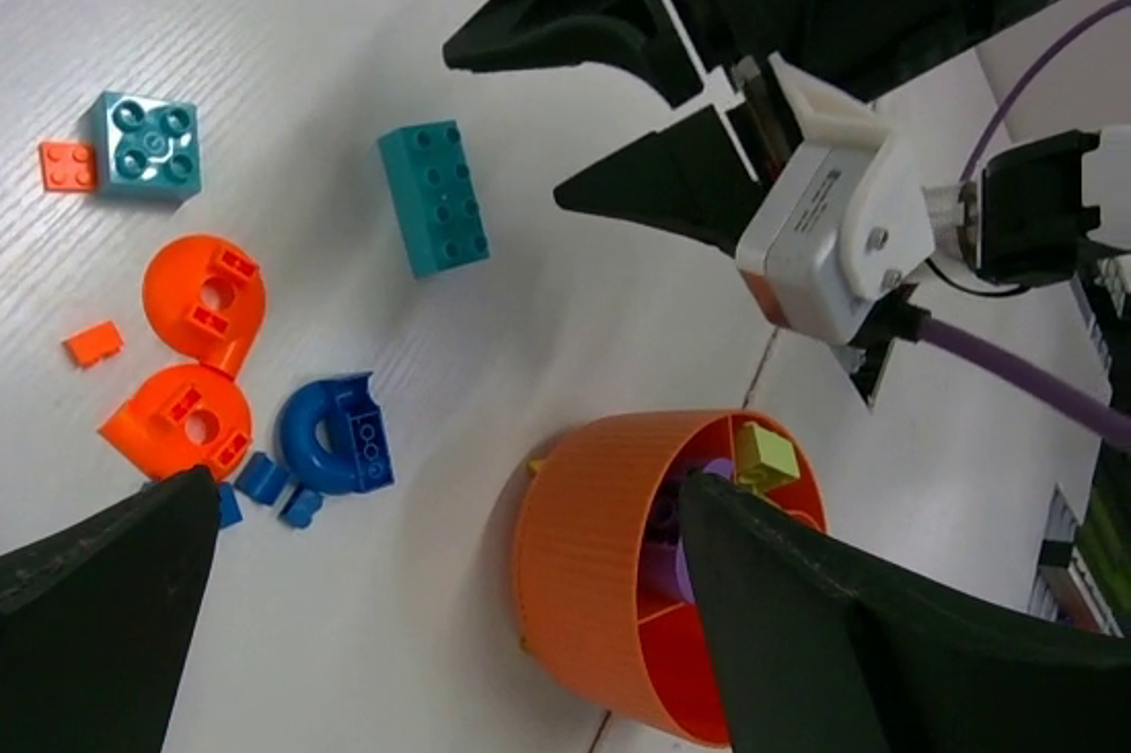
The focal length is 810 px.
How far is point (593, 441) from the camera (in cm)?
36.8
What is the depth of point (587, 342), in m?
0.435
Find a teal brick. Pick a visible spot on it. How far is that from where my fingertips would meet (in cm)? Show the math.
Where the fingertips would meet: pixel (444, 492), depth ≈ 14.9 cm
Teal brick: pixel (439, 214), depth ≈ 35.4 cm
Forward = object depth - fingertip depth = 35.4 - 14.9 = 20.5 cm
Right of the fingertips ≈ -1.2 cm
Down from the fingertips ≈ -9.6 cm
Straight-line distance = √(forward² + right² + down²) = √(20.5² + (-1.2)² + (-9.6)²) = 22.7 cm
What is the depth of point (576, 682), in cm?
35.9
